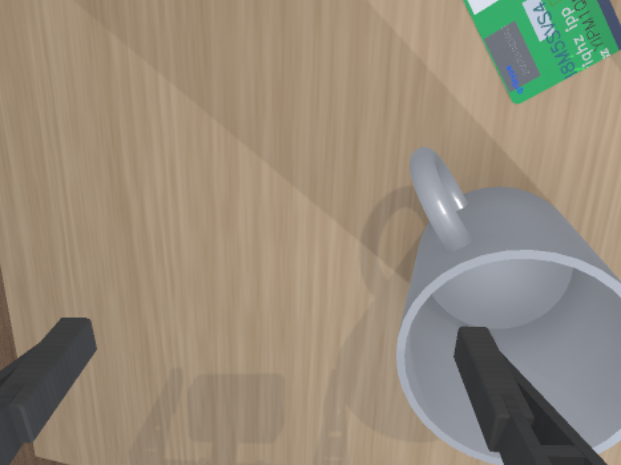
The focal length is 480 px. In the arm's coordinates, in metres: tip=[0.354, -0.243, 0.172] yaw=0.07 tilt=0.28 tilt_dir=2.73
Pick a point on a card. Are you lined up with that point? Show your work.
Card: pixel (533, 1)
Going straight down, the gripper lands at: (378, 196)
Gap right in the picture ≈ 0.068 m
Gap up in the picture ≈ 0.098 m
Picture right, in the arm's axes = (cos(yaw), sin(yaw)) = (cos(0.07), sin(0.07)) = (0.998, 0.070)
Picture up, in the arm's axes = (-sin(yaw), cos(yaw)) = (-0.070, 0.998)
Move = gap right × picture right + gap up × picture up = 0.068 × (0.998, 0.070) + 0.098 × (-0.070, 0.998) = (0.061, 0.103) m
Goal = tip + move = (0.354, -0.243) + (0.061, 0.103) = (0.415, -0.140) m
Length of the move = √(0.061² + 0.103²) = 0.120 m
Lined up (within 0.02 m)? 0.120 ≥ 0.02, so no
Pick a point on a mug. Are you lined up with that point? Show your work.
Mug: pixel (520, 312)
Going straight down, the gripper lands at: (378, 196)
Gap right in the picture ≈ 0.083 m
Gap up in the picture ≈ -0.058 m
Picture right, in the arm's axes = (cos(yaw), sin(yaw)) = (cos(0.07), sin(0.07)) = (0.998, 0.070)
Picture up, in the arm's axes = (-sin(yaw), cos(yaw)) = (-0.070, 0.998)
Move = gap right × picture right + gap up × picture up = 0.083 × (0.998, 0.070) + (-0.058) × (-0.070, 0.998) = (0.087, -0.052) m
Goal = tip + move = (0.354, -0.243) + (0.087, -0.052) = (0.441, -0.295) m
Length of the move = √(0.087² + (-0.052)²) = 0.101 m
Lined up (within 0.02 m)? 0.101 ≥ 0.02, so no
